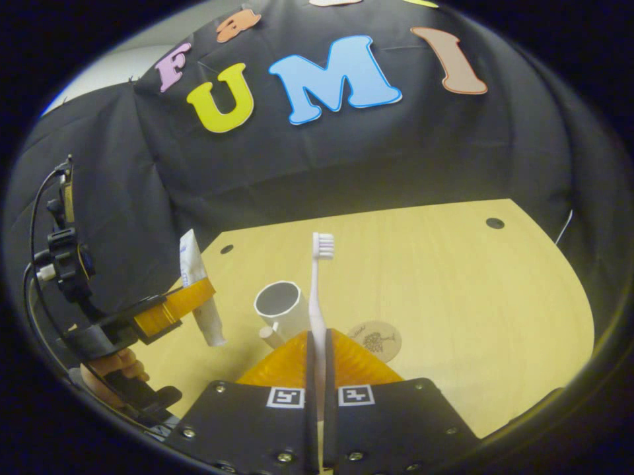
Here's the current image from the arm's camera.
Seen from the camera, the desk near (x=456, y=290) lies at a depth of 0.289 meters.
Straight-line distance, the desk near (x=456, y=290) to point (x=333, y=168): 0.501 meters.
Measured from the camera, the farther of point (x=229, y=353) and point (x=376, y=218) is point (x=376, y=218).
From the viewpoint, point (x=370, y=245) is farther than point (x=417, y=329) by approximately 0.224 meters.
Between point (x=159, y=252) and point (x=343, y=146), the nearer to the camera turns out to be point (x=343, y=146).
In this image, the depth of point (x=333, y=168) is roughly 0.610 meters.
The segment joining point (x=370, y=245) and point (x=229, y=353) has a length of 0.393 meters.
